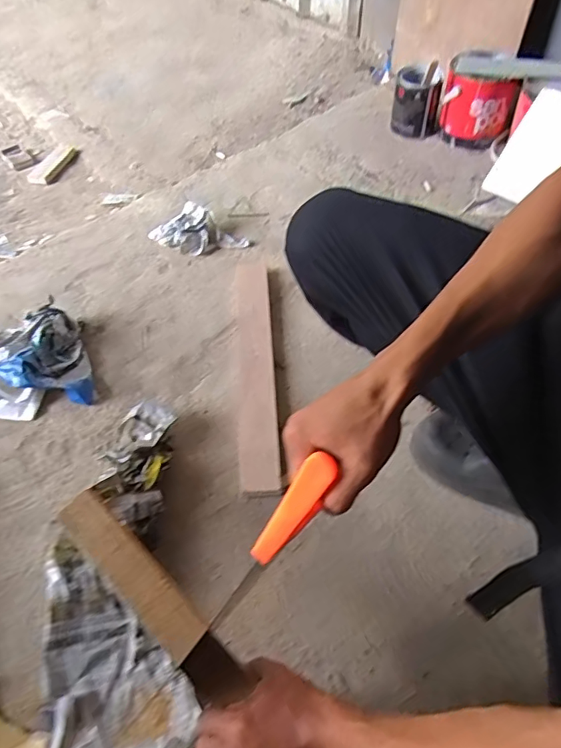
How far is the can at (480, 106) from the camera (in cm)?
117.9
